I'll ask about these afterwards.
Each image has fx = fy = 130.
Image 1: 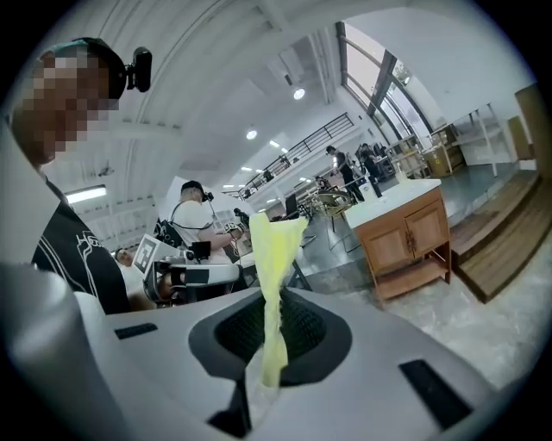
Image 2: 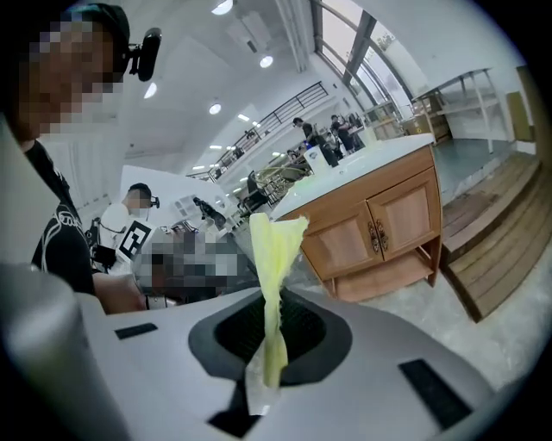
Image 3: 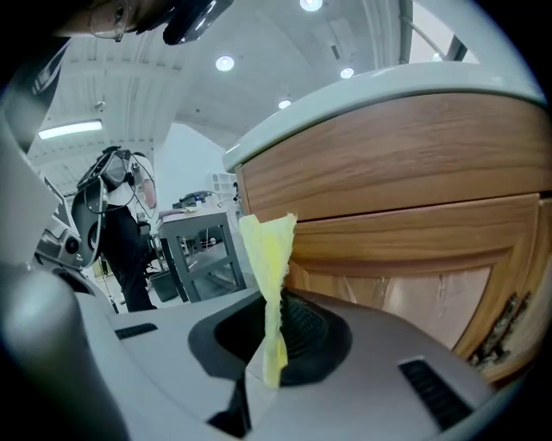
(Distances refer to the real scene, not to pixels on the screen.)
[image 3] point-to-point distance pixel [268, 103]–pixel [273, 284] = 5.69 m
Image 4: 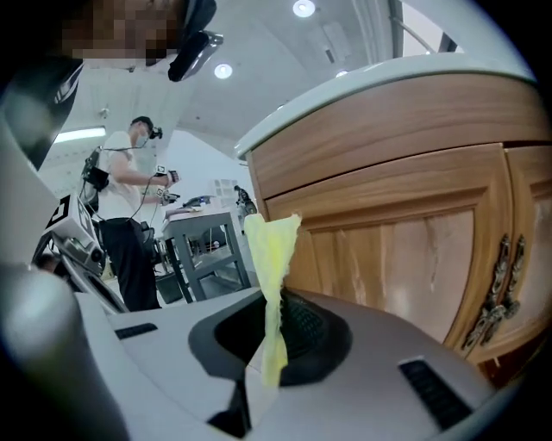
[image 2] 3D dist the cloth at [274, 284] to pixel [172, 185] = 4.78 m
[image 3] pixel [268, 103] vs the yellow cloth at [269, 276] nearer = the yellow cloth at [269, 276]
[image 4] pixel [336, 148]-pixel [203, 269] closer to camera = pixel [336, 148]
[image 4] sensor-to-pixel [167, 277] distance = 1.08 m
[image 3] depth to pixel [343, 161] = 0.08 m
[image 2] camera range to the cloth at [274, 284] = 0.08 m
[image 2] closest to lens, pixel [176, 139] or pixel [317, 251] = pixel [317, 251]
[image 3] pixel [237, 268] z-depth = 0.89 m
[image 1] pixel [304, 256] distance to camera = 1.90 m
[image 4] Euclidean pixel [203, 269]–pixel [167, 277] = 0.87 m
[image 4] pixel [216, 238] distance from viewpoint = 2.30 m
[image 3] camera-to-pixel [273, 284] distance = 0.08 m
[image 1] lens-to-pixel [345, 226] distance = 2.07 m
